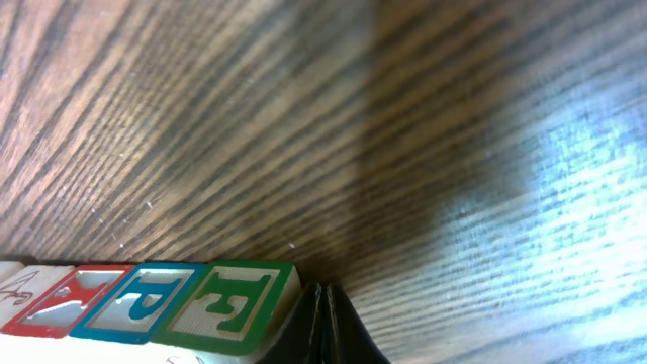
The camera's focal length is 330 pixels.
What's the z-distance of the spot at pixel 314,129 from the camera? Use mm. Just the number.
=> 71
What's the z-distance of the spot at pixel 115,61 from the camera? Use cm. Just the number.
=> 7.6
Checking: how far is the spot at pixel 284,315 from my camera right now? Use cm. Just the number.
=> 8.5
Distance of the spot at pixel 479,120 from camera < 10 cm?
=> yes
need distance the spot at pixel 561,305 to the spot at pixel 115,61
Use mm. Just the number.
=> 119
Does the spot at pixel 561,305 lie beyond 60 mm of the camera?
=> yes
